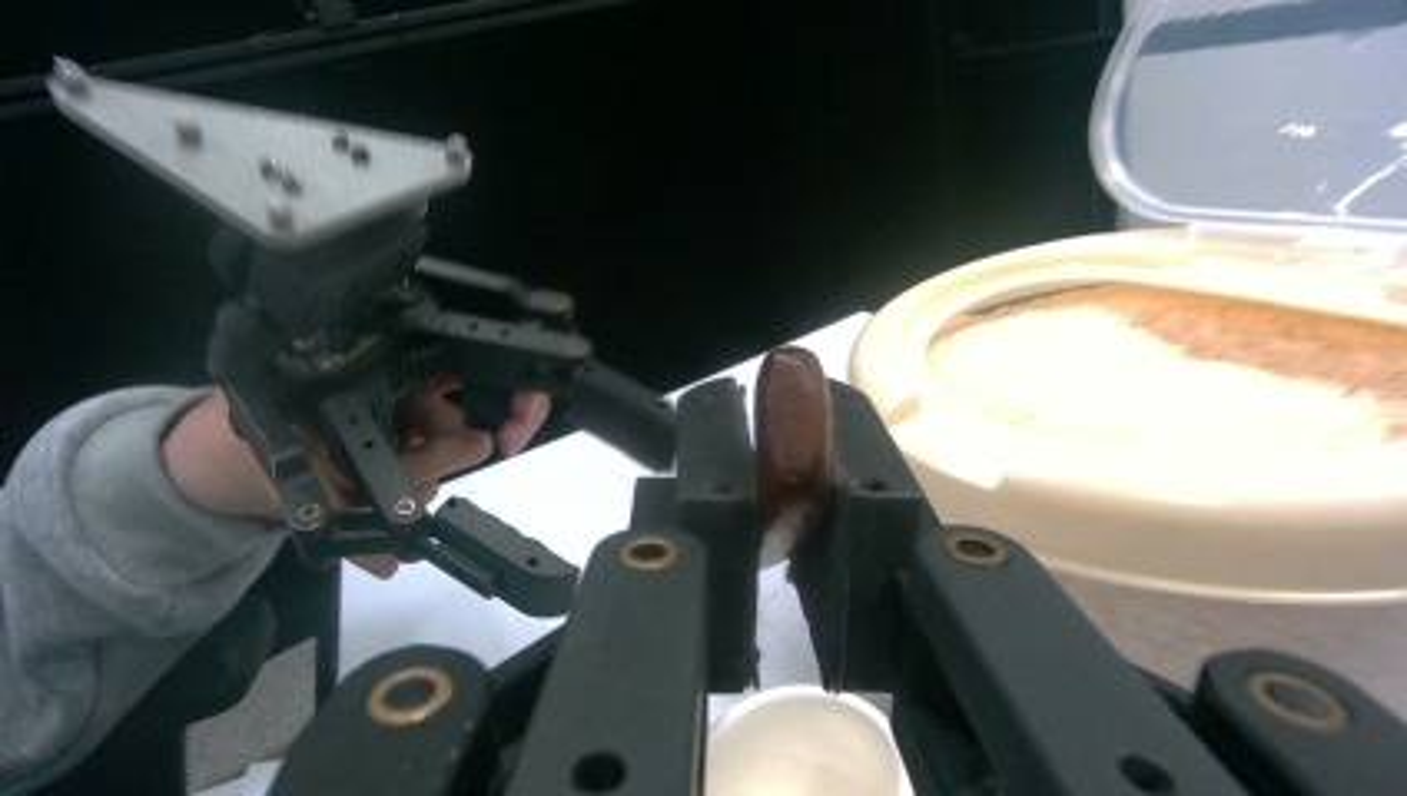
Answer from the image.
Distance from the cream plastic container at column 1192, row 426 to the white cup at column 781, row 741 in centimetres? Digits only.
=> 15.9
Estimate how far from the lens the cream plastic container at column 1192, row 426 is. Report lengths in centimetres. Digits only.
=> 21.6
